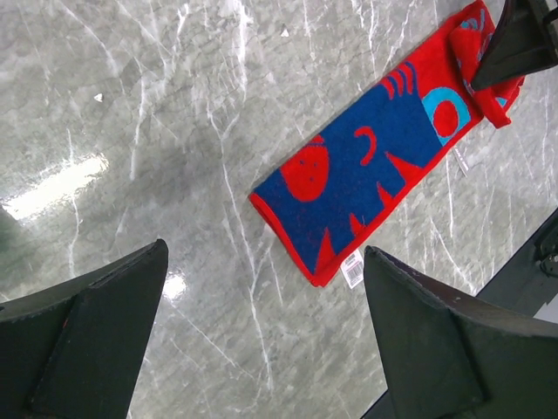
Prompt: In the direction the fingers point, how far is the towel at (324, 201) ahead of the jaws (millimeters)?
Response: approximately 152 millimetres

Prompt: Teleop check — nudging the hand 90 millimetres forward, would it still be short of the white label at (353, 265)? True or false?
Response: true

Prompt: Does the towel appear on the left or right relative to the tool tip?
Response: right

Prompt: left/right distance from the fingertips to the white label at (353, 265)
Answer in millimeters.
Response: right: 89 millimetres

